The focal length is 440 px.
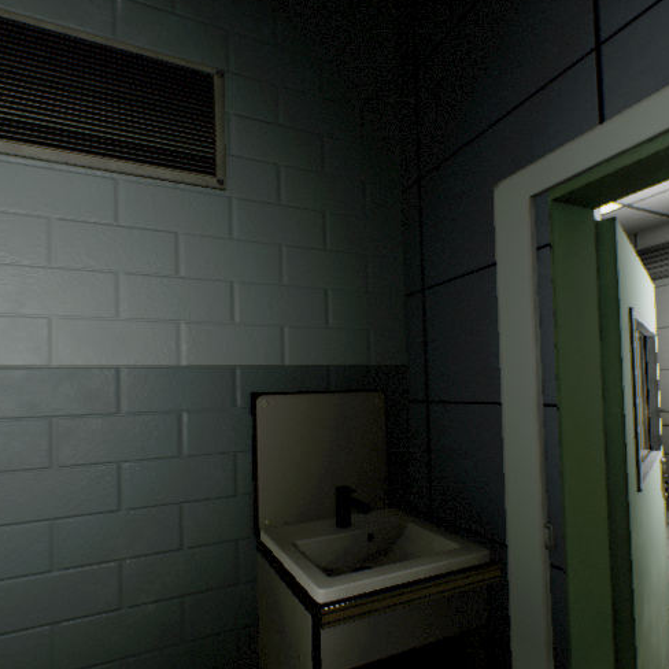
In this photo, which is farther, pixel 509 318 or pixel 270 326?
pixel 270 326

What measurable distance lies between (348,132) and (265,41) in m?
0.48

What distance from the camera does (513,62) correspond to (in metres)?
1.55

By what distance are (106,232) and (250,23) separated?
106 cm

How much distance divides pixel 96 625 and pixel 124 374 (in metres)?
0.85

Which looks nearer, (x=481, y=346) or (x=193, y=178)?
(x=481, y=346)

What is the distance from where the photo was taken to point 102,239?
156 cm

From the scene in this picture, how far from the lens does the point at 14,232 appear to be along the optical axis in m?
1.45

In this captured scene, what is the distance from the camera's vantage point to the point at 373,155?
2088 mm

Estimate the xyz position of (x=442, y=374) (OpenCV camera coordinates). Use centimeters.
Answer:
(44, 17, 180)

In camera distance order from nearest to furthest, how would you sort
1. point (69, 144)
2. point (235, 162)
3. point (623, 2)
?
point (623, 2) → point (69, 144) → point (235, 162)

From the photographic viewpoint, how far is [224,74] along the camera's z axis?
5.96 ft

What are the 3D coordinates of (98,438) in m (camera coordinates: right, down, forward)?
(-0.81, 0.36, 1.47)

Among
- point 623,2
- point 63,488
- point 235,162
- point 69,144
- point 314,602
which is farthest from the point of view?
point 235,162

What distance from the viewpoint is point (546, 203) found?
54.8 inches

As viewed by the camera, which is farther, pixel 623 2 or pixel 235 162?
pixel 235 162

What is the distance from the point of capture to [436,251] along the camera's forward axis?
6.13ft

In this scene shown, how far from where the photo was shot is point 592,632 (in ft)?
4.13

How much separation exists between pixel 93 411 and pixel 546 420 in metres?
1.48

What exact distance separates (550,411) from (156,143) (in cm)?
164

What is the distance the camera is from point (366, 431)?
6.14 ft

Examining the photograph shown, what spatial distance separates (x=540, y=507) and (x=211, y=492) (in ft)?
3.72

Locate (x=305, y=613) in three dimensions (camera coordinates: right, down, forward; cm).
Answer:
(-8, 78, 116)
